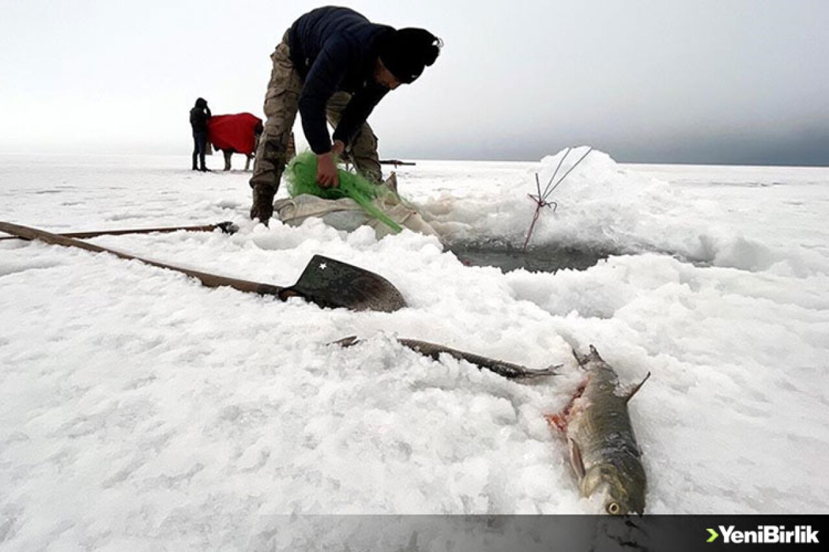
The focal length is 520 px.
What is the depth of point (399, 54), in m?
2.153
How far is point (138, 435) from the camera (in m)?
1.085
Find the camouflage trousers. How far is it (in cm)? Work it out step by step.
Pixel: (285, 120)
Edges: (265, 95), (378, 182)
Size in the image = sqrt((378 - 265)**2 + (182 - 95)**2) = 143 px
Physical size ~ 75.9 cm
Distance from the camera = focal length * physical size / size in the image = 520 * 75.9 / 143 = 276.0 cm
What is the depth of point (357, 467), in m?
1.057
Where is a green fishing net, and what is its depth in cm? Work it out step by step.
Pixel: (346, 188)
Edges: (286, 167), (402, 228)
Size in the image = sqrt((402 - 286)**2 + (228 - 167)**2) = 131 px
Physical size ~ 68.2 cm
Distance from the camera = focal length * physical size / size in the image = 520 * 68.2 / 131 = 270.7 cm
